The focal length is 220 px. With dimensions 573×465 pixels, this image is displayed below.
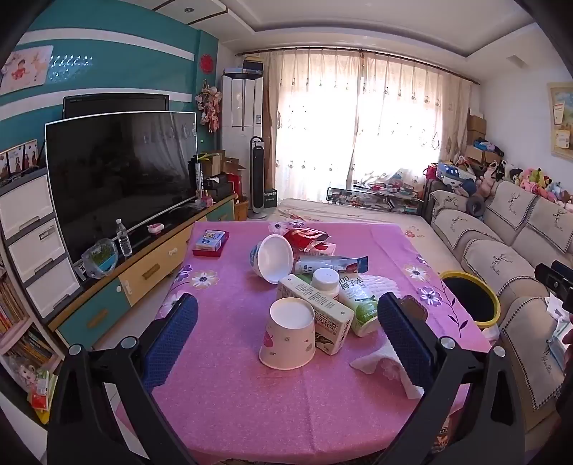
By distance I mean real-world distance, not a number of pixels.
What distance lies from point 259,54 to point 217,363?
3.441 m

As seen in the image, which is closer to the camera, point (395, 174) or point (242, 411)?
point (242, 411)

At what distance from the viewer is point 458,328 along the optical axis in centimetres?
28.9

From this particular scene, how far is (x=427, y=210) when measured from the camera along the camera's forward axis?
2246 mm

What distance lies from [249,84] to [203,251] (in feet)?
8.245

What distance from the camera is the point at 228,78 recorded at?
2058mm

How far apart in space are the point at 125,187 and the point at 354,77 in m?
2.841

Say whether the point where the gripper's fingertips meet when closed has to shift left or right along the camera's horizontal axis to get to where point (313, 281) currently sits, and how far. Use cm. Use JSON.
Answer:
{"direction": "right", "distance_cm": 4.3}

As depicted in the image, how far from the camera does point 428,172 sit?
2.370 metres

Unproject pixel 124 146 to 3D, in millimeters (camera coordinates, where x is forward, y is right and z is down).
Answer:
(1125, -1099, -610)

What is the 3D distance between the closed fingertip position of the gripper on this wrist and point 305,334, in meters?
0.133

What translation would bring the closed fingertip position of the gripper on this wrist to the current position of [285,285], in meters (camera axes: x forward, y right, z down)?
(0.179, 0.002, 0.036)

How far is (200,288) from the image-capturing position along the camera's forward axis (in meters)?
0.398

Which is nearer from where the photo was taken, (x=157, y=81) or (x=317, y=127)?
(x=157, y=81)

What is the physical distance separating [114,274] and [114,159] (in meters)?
0.756

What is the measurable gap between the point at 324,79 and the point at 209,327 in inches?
120.23

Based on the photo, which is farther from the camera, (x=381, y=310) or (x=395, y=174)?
(x=395, y=174)

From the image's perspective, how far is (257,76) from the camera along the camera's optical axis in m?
2.163

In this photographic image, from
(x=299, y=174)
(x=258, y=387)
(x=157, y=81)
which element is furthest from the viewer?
(x=299, y=174)

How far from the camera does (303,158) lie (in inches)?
112.91

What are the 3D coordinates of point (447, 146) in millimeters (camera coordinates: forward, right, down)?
(2231, 2241, -1227)

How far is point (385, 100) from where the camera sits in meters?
2.258

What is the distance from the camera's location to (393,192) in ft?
8.313

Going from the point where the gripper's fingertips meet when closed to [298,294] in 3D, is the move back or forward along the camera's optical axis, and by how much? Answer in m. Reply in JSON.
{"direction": "forward", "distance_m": 0.163}

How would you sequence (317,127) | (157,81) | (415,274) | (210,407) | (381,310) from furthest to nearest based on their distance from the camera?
1. (317,127)
2. (157,81)
3. (415,274)
4. (210,407)
5. (381,310)

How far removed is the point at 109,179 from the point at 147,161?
379mm

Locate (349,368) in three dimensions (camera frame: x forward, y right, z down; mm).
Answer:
(254, 90, 184)
